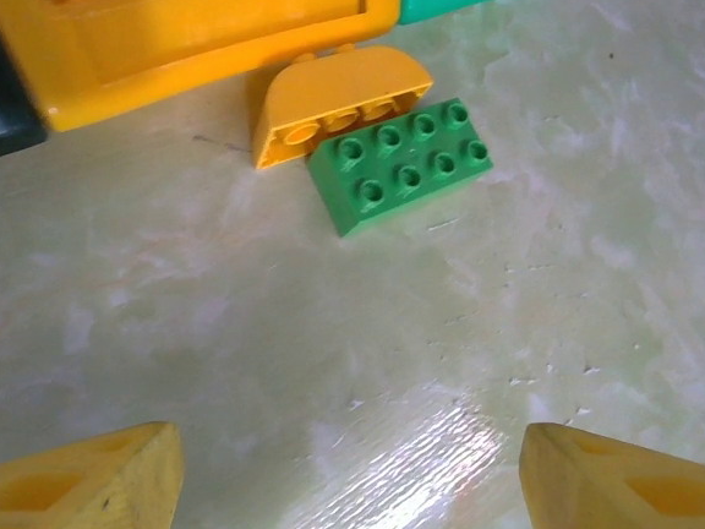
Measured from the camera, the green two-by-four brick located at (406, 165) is 17 cm away.
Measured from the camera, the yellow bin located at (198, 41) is 14 cm away.
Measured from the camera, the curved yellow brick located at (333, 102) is 15 cm away.
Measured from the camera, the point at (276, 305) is 17 cm away.
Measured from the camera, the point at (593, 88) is 25 cm away.
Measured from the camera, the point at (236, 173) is 17 cm away.
